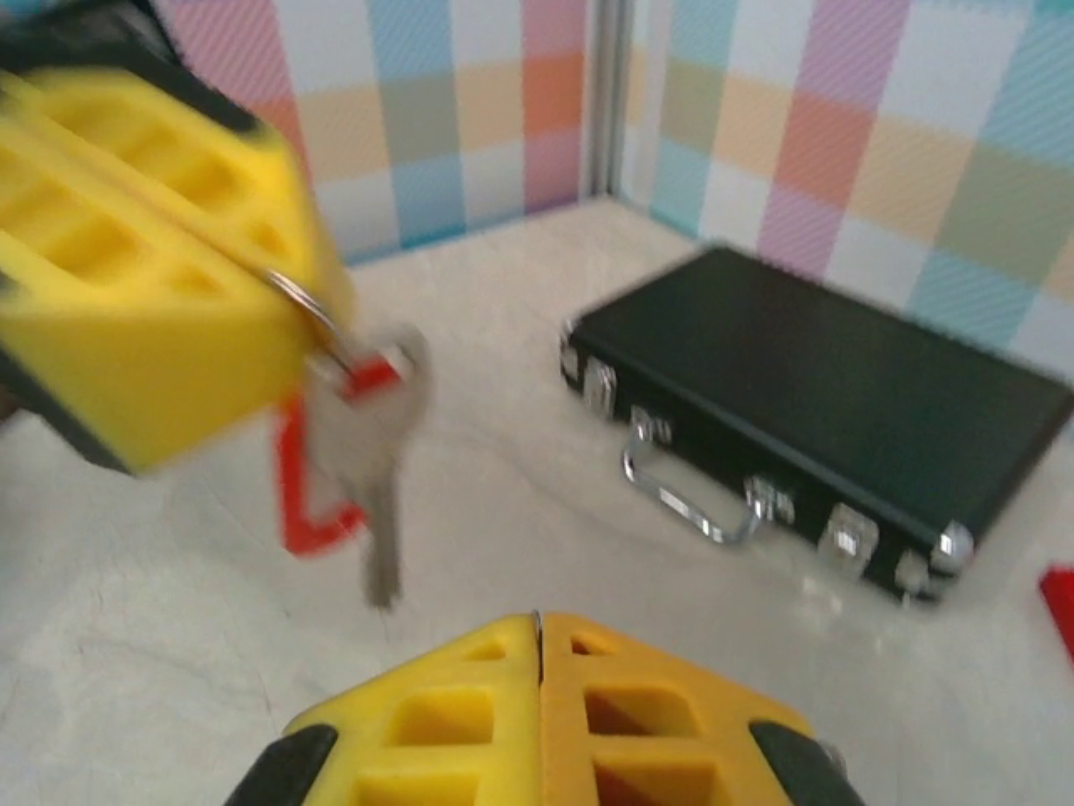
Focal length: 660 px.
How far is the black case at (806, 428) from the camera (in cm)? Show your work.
Actual span ≈ 29.5 cm
Endpoints: (561, 330), (1005, 508)
Apparent span = √((1005 − 561)² + (508 − 330)²) = 478 px
Depth = focal length × actual span / apparent span = 660 × 29.5 / 478 = 40.7 cm
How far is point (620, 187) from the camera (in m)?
0.880
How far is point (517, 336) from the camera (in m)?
0.597
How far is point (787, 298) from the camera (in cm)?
51.6
